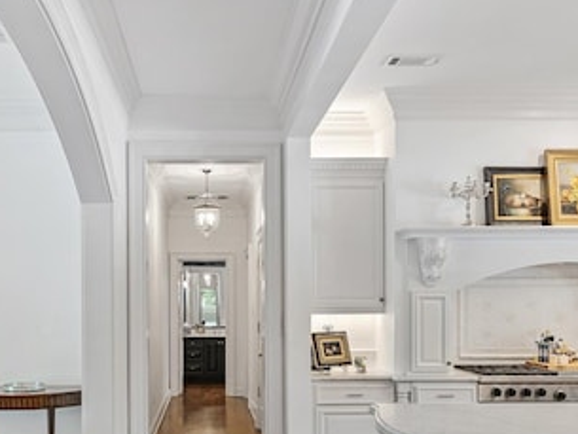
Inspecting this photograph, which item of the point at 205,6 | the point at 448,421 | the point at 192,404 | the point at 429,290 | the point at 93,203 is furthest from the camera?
the point at 192,404

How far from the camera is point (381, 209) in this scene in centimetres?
530

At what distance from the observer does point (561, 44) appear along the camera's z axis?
4404 mm

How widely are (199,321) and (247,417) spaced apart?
14.1ft

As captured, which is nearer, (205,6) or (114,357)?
(205,6)

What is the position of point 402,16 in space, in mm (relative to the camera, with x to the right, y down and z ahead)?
(600, -1075, 3891)

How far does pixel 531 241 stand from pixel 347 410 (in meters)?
1.85

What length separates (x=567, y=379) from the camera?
4763mm

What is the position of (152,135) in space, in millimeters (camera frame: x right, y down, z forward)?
(-1042, -609, 5111)

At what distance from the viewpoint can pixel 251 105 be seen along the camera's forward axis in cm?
518

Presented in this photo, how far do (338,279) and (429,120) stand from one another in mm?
1383

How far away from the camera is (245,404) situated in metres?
9.11

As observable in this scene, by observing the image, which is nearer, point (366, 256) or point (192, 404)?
point (366, 256)

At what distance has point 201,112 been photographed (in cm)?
514

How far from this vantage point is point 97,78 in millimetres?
3839

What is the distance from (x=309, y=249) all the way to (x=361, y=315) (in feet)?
2.85

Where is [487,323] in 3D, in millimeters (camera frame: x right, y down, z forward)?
(1547, 848, 5421)

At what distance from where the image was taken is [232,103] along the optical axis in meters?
5.17

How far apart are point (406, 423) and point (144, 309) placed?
275cm

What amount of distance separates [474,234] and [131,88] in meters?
2.66

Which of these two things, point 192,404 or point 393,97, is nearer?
point 393,97

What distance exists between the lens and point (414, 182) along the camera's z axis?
5.29m

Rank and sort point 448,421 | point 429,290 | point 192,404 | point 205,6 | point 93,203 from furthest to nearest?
point 192,404 → point 429,290 → point 93,203 → point 205,6 → point 448,421
